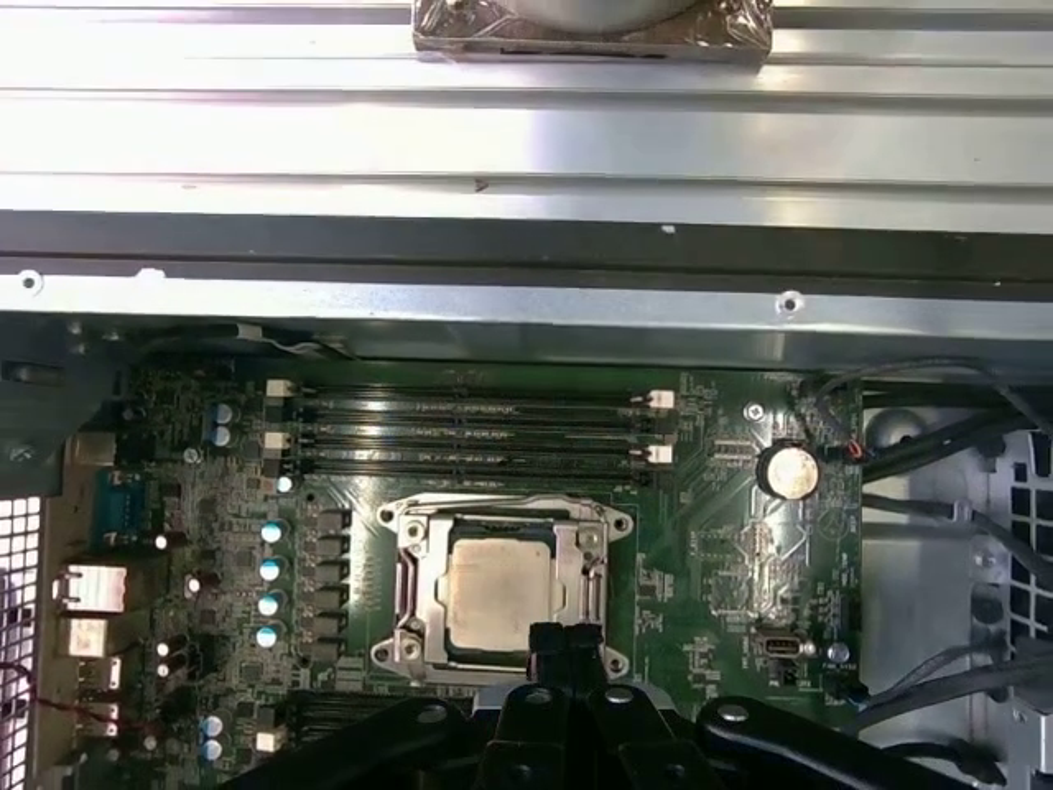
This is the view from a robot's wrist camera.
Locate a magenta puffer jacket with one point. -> The camera can't see the magenta puffer jacket from here.
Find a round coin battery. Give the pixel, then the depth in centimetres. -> (788,471), 25 centimetres
